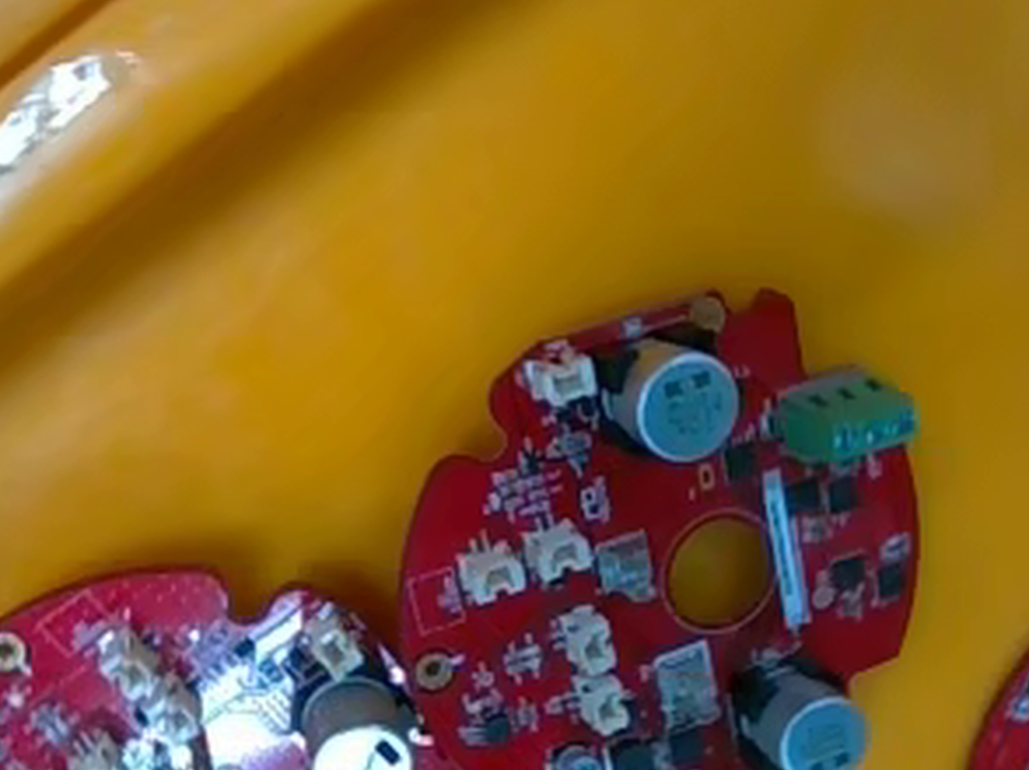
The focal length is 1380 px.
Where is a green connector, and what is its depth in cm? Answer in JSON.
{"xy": [845, 414], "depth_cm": 21.0}
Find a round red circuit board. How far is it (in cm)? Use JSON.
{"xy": [152, 694], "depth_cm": 21.1}
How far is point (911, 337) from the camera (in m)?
0.223
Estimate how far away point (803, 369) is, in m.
0.219
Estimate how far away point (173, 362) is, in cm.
20.9
